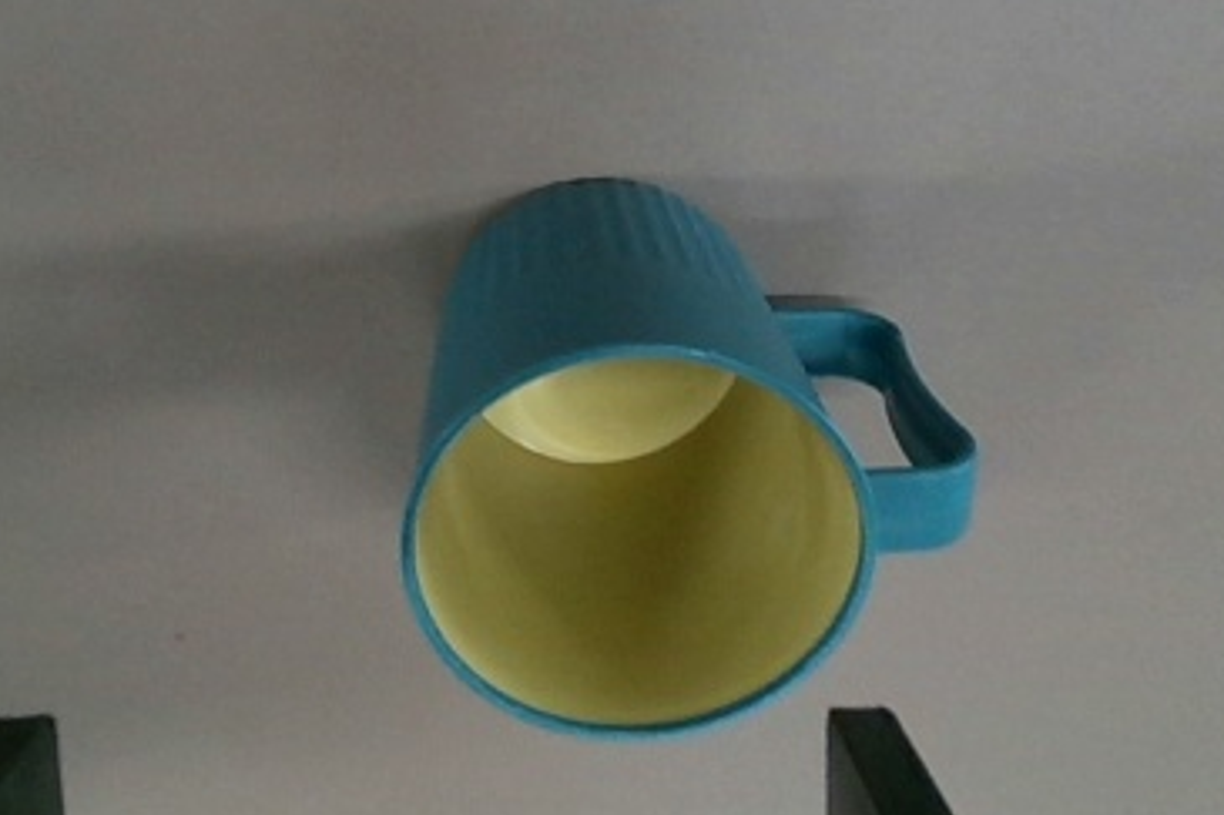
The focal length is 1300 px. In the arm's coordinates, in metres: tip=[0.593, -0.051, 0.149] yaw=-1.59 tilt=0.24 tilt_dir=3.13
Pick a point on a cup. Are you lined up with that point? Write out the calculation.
Cup: pixel (645, 521)
Where the gripper would land: (476, 283)
Error right in the image ≈ 0.038 m
Error up in the image ≈ -0.049 m
Image right, in the arm's axes = (cos(yaw), sin(yaw)) = (cos(-1.59), sin(-1.59)) = (-0.019, -1.000)
Image up, in the arm's axes = (-sin(yaw), cos(yaw)) = (1.000, -0.019)
Move = error right × image right + error up × image up = 0.038 × (-0.019, -1.000) + (-0.049) × (1.000, -0.019) = (-0.050, -0.037) m
Target = tip + move = (0.593, -0.051) + (-0.050, -0.037) = (0.543, -0.088) m
Length of the move = √((-0.050)² + (-0.037)²) = 0.062 m
Lined up (within 0.02 m)? 0.062 ≥ 0.02, so no
